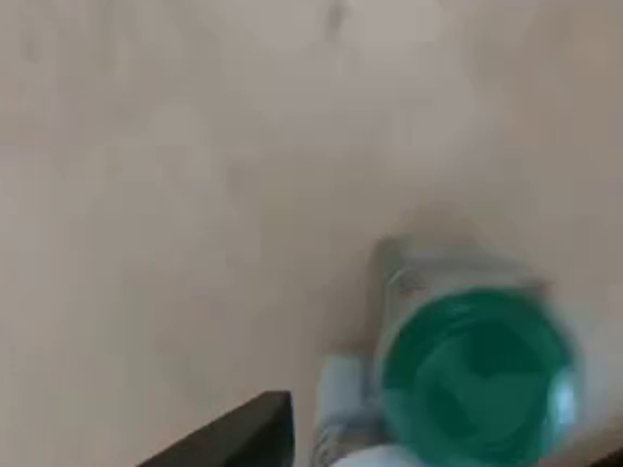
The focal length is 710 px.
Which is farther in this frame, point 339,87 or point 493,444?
point 339,87

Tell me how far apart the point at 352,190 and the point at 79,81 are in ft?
0.33

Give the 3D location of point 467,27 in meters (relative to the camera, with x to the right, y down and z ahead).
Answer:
(0.056, -0.073, 0.251)

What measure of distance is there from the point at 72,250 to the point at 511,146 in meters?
0.16

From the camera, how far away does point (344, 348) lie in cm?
26.1

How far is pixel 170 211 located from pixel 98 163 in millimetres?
29

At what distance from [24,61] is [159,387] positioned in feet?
0.40

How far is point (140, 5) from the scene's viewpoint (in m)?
0.25

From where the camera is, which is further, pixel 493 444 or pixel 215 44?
pixel 215 44

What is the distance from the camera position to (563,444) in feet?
0.86

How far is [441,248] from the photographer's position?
0.844ft

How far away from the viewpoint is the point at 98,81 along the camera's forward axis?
0.26 meters

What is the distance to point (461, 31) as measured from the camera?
0.25 m

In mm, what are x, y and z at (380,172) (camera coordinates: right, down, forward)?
(26, -22, 256)

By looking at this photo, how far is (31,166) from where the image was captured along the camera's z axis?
0.26 metres

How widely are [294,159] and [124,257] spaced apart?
0.07 metres

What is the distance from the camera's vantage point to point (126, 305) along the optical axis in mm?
261

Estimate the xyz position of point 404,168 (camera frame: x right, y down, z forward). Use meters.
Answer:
(0.034, -0.023, 0.256)

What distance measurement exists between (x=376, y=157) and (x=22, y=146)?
4.78 inches

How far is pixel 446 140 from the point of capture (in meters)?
0.26
